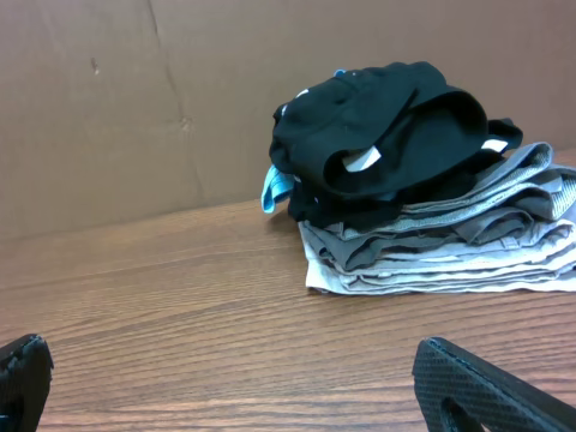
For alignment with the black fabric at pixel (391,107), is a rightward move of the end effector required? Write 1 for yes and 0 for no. 1
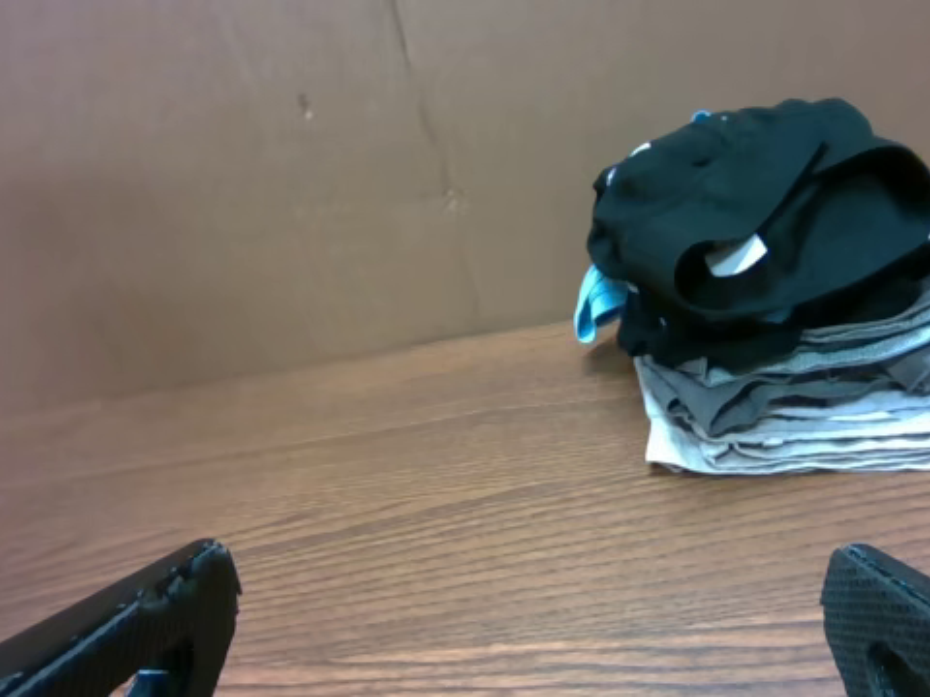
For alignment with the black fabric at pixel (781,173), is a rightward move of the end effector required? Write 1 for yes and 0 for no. 1
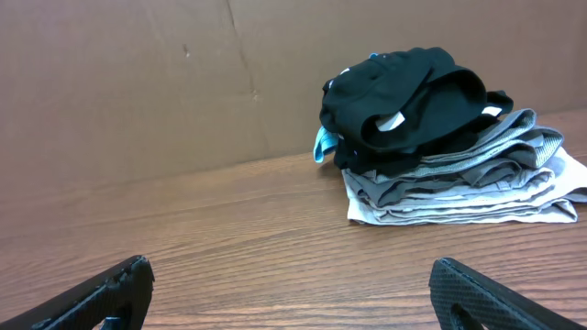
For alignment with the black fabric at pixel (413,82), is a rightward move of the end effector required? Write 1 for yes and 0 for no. 1
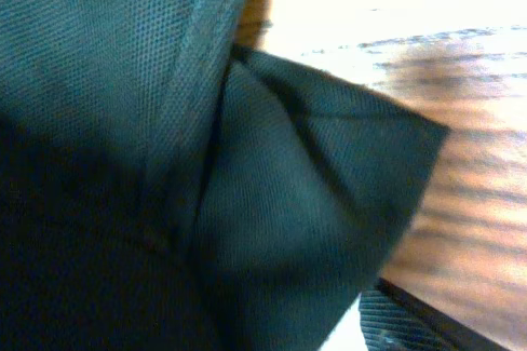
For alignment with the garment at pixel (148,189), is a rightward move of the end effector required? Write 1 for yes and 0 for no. 0
